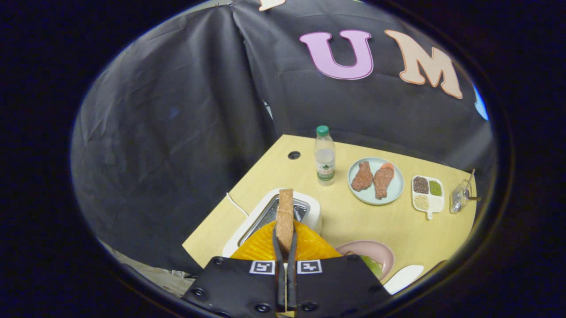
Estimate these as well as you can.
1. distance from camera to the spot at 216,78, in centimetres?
49.2 centimetres
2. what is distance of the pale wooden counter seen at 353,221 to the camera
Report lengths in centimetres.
35.1 centimetres
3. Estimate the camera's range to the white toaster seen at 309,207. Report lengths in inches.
9.8 inches
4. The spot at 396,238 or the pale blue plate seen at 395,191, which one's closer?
The spot at 396,238
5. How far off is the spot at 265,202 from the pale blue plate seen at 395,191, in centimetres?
40.7 centimetres
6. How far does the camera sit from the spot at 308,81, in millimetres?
526 millimetres
